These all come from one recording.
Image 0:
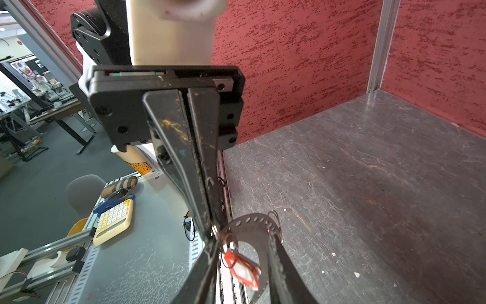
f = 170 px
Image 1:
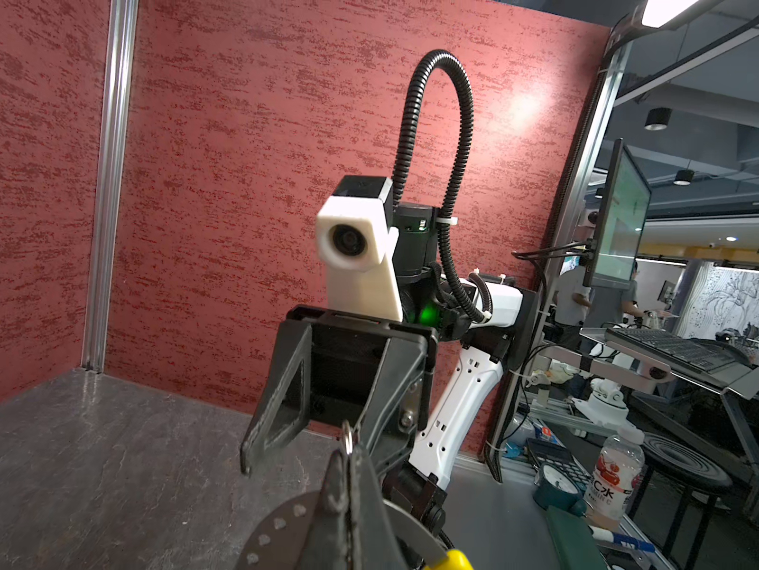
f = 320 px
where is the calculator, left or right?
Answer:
right
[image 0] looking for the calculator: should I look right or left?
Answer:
left
